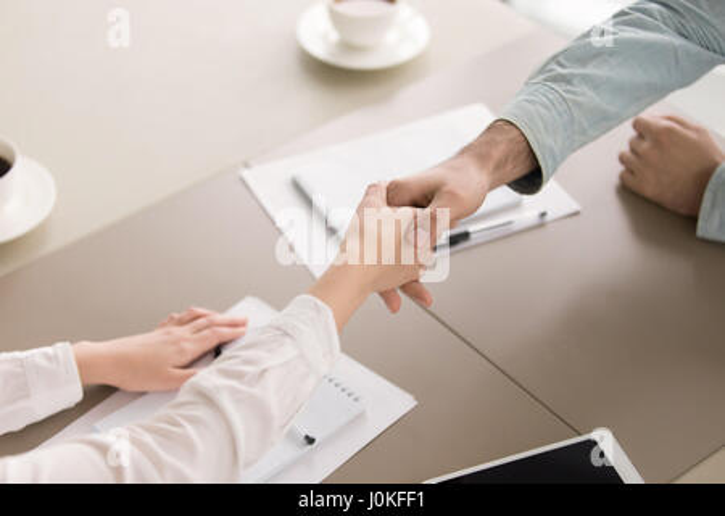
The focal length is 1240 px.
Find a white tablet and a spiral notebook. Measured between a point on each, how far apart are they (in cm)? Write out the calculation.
White tablet: at (556, 465), depth ≈ 99.5 cm
Spiral notebook: at (300, 429), depth ≈ 100.9 cm
Gap in the image plane ≈ 20.8 cm
Depth gap = 100.9 - 99.5 = 1.4 cm
Distance = √(gap in the image plane² + depth gap²) = √(20.8² + 1.4²) = 20.8 cm
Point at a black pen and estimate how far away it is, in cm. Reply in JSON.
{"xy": [495, 226], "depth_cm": 116.9}
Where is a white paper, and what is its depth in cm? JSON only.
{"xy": [310, 461], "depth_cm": 99.8}
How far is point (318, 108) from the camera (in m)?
1.311
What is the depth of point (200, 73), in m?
1.351
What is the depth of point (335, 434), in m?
1.016
